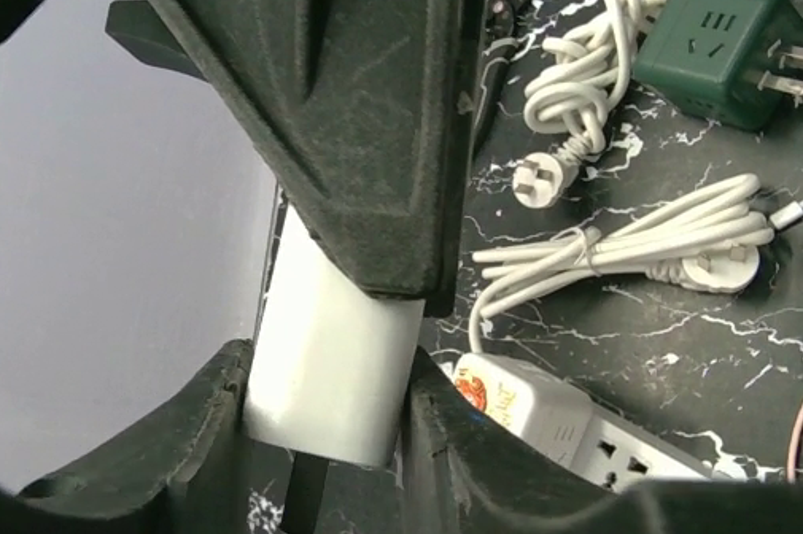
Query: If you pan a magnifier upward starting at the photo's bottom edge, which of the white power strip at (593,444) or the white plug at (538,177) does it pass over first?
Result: the white power strip
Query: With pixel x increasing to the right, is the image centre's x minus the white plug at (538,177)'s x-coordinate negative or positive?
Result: negative
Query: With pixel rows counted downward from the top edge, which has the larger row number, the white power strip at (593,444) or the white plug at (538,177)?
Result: the white power strip
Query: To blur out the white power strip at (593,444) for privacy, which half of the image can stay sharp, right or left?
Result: left
